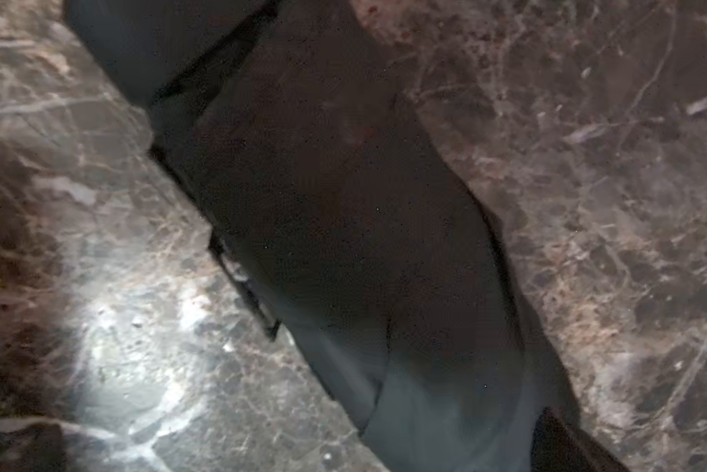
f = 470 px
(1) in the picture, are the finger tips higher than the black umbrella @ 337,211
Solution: No.
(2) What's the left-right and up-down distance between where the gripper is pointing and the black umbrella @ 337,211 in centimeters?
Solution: Adjust 0.4 centimetres to the right and 4.1 centimetres up.
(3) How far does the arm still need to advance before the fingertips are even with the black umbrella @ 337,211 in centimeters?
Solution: I'd say 1.9 centimetres.
